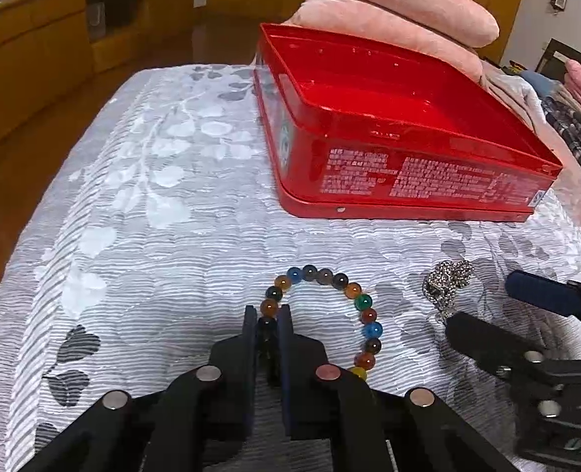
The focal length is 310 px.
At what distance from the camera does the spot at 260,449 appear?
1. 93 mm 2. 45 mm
1. 93 mm

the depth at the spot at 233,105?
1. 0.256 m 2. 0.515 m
1. 0.256 m

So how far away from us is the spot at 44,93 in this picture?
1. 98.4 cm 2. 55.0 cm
1. 98.4 cm

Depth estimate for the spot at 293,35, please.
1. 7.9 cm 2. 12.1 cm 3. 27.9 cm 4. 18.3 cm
3. 27.9 cm

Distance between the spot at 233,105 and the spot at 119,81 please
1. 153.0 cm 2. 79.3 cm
1. 153.0 cm

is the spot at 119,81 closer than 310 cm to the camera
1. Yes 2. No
1. Yes

